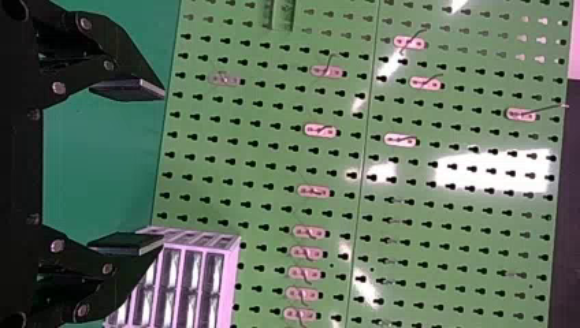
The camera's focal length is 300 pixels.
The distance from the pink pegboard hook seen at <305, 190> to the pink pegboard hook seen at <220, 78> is 34.7 centimetres.
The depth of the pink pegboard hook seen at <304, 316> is 71.1 centimetres.
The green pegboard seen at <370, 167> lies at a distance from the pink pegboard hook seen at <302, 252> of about 26.4 centimetres.
